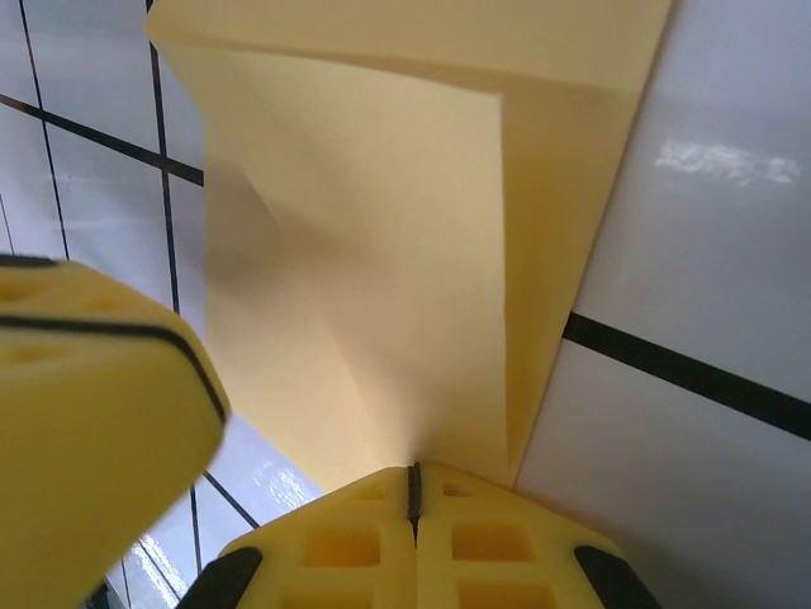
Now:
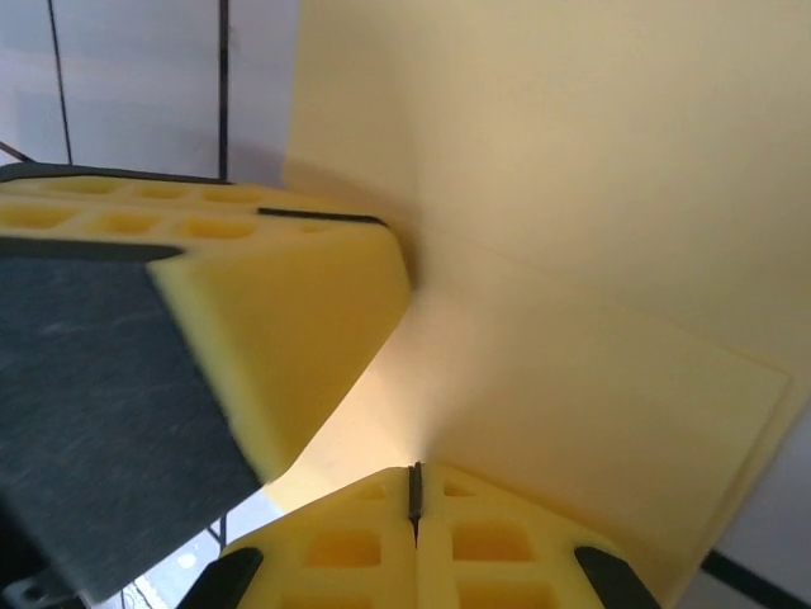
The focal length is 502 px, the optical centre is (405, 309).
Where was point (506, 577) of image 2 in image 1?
on the gripper
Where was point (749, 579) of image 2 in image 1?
[622, 339]
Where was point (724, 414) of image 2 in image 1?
[583, 154]
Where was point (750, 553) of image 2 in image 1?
[620, 309]
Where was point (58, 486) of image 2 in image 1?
out of view
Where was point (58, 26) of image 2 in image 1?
out of view
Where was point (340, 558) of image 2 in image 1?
on the gripper
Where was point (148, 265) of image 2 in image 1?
out of view
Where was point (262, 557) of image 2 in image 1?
on the gripper
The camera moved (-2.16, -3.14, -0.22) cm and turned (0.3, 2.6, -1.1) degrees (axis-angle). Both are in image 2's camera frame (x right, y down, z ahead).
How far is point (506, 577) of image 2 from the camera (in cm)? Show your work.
Match in image 1: it moves with the camera, so can't triangulate
Depth ~ 5.8 cm
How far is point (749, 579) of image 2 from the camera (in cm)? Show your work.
Match in image 1: (622, 339)
Lens distortion: small
Without the rotation = (622, 339) rotated by (-0.3, -2.6, 1.1) degrees = (595, 345)
Shift in y = 345 - 579 = -234 px
Pixels from centre = 345 - 309 = 36 px
Depth = (focal length * move down - pixels from centre * move ahead) / shift = (502 * (-3.14) - 36 * (-0.22)) / (-234) = (-1576.28 - (-7.92)) / (-234) = -1568.36 / (-234) = 6.7 cm
